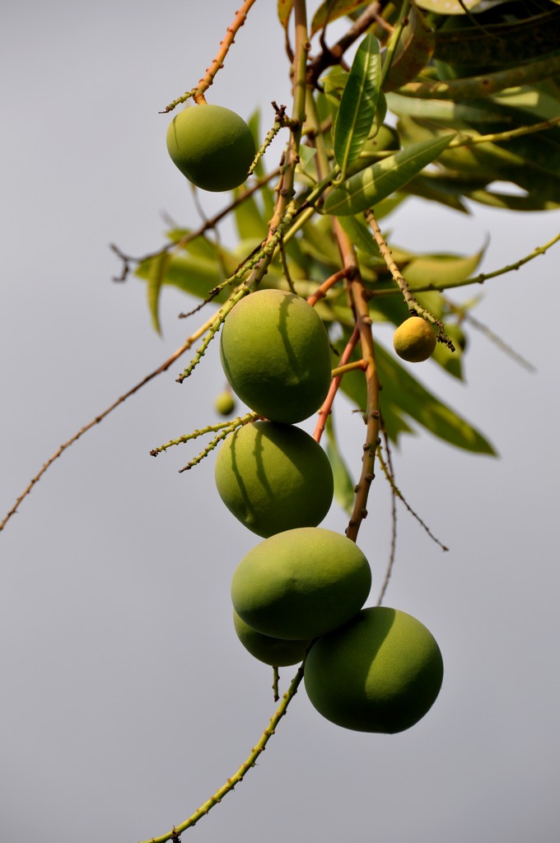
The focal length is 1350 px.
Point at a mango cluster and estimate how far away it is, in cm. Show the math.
Position in the image: (292, 547)
Edge pixels: (242, 300), (363, 728)
Size in the image = sqrt((363 - 242)^2 + (728 - 300)^2) = 445 px
True size: about 25.7 cm
Depth = focal length * true size / size in the image = 1350 * 25.7 / 445 = 78.0 cm
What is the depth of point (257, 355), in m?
0.786
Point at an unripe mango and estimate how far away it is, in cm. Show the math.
Position in the image: (375, 672)
Edge pixels: (308, 691), (440, 654)
Size in the image = sqrt((440 - 308)^2 + (691 - 654)^2) = 137 px
True size: about 7.7 cm
Depth = focal length * true size / size in the image = 1350 * 7.7 / 137 = 75.9 cm
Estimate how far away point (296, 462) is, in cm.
80.5
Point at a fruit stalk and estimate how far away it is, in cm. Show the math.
Position in the image: (369, 377)
Edge pixels: (336, 220), (356, 536)
Size in the image = sqrt((356 - 336)^2 + (536 - 220)^2) = 317 px
True size: about 19.8 cm
Depth = focal length * true size / size in the image = 1350 * 19.8 / 317 = 84.3 cm
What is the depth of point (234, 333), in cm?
79.6
